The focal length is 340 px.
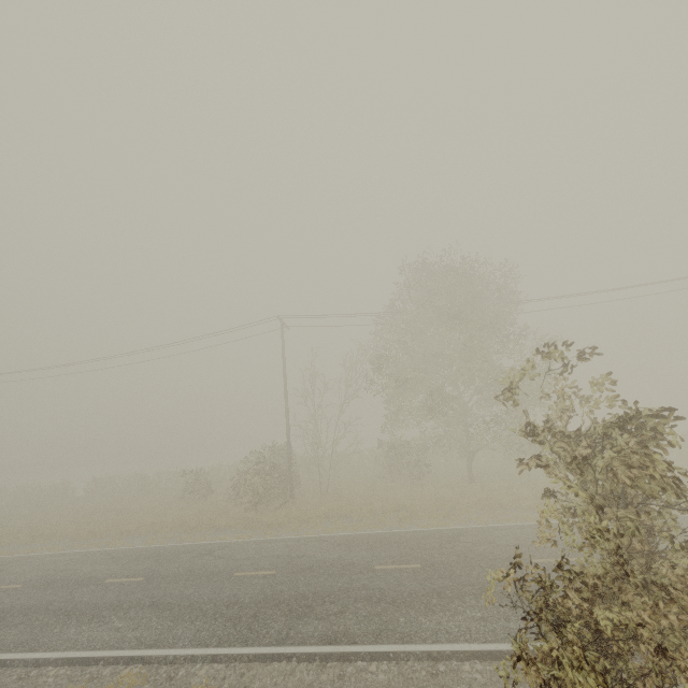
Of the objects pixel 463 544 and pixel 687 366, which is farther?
pixel 687 366

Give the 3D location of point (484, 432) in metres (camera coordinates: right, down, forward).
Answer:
(7.82, 4.94, 19.17)

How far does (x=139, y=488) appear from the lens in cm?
3042

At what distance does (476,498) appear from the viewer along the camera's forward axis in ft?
59.4

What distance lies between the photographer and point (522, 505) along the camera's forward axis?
1689 cm

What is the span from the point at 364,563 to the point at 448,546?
3.18 meters

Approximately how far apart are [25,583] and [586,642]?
61.0 ft

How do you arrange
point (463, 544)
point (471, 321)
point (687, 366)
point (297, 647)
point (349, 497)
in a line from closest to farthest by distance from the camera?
point (297, 647) → point (463, 544) → point (471, 321) → point (349, 497) → point (687, 366)

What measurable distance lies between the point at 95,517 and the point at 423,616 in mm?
23898

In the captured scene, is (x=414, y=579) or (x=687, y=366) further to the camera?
(x=687, y=366)

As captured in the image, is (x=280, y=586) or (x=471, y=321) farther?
(x=471, y=321)

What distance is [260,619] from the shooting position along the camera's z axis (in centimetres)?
938

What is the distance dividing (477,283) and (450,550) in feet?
46.1

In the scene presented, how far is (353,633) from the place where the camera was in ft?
27.7

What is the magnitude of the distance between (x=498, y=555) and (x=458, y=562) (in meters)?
1.43

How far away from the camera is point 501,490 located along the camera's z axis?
19.0 meters

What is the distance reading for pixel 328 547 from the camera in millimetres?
13664

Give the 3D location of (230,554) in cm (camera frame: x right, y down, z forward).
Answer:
(-463, 859, 1405)

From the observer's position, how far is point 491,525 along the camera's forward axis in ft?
47.4

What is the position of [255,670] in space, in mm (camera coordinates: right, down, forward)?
(-2010, 7395, 7797)

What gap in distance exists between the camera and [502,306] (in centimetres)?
2173

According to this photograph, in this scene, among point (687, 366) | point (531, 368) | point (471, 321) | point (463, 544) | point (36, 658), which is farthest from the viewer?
point (687, 366)

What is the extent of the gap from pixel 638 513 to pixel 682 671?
1660 mm
